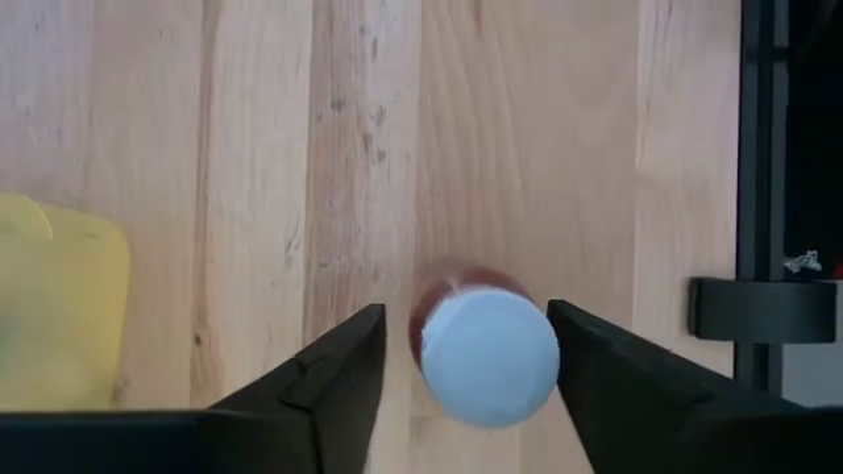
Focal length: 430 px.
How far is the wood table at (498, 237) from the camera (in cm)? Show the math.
Real size ≈ 26.6 cm
Edge pixels: (128, 237), (734, 237)
Apparent size = 734 - 128 = 606 px
Depth = focal length · real size / apparent size = 430 · 26.6 / 606 = 18.9 cm
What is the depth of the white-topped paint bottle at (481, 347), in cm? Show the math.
Real size ≈ 2.9 cm
Edge pixels: (432, 393), (532, 301)
Apparent size = √((532 - 432)² + (393 - 301)²) = 136 px
Depth = focal length · real size / apparent size = 430 · 2.9 / 136 = 9.2 cm
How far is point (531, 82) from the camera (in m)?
0.187
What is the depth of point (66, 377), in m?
0.182
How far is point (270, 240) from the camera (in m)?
0.185
